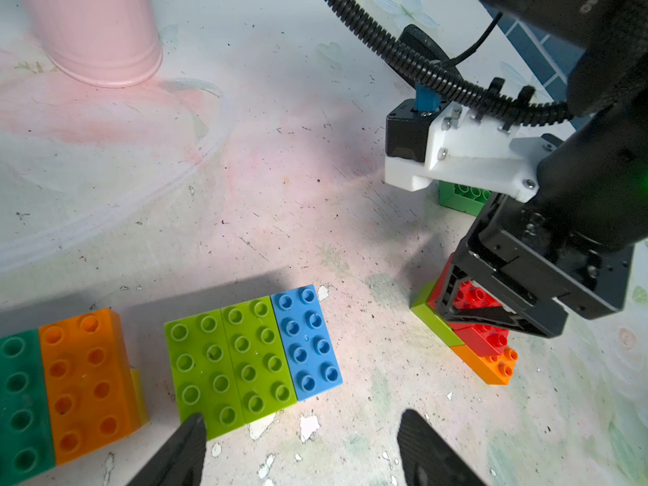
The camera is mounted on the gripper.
The photo shows the blue brick at x=305, y=336, relative to the orange brick at x=91, y=393, on the right.
Horizontal move in the image needed to bring the orange brick at x=91, y=393 to the green brick at x=264, y=382: right.
